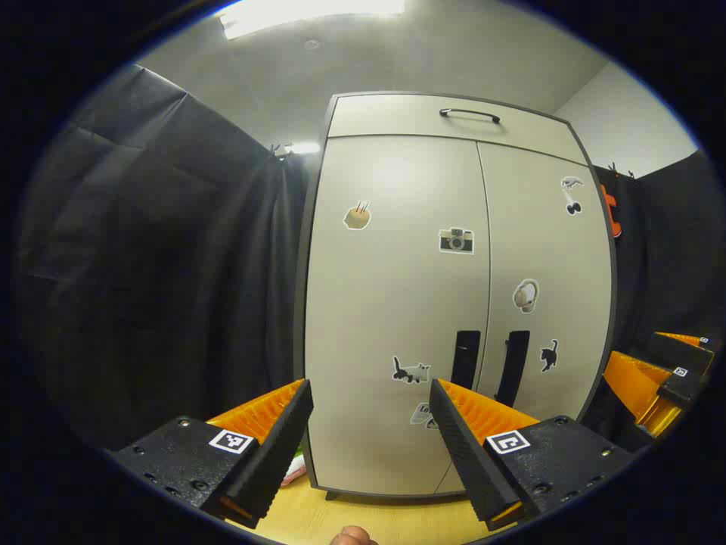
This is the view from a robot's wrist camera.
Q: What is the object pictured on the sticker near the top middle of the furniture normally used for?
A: Taking photos
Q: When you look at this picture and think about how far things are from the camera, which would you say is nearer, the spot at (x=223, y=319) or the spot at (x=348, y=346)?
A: the spot at (x=348, y=346)
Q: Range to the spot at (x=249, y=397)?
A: roughly 73.7cm
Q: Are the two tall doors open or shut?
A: Both tall doors are shut.
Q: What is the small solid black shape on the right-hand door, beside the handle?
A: It is a sticker of a black cat.
